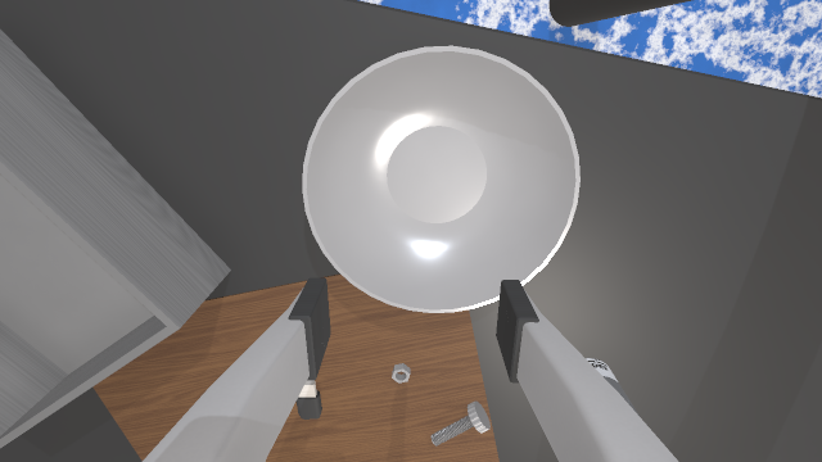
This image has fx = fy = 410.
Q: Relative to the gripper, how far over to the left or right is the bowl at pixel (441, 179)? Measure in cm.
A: I'd say 2.1 centimeters right.
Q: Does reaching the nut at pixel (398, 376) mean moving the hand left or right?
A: Left.
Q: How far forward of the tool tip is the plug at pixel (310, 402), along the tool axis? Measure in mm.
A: Looks like 191 millimeters.
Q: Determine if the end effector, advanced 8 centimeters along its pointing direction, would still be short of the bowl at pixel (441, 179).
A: Yes
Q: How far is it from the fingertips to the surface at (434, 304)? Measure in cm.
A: Something like 17.4 centimeters.
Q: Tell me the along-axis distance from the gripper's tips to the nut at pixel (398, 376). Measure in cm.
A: The nut at pixel (398, 376) is 19.9 centimeters ahead.
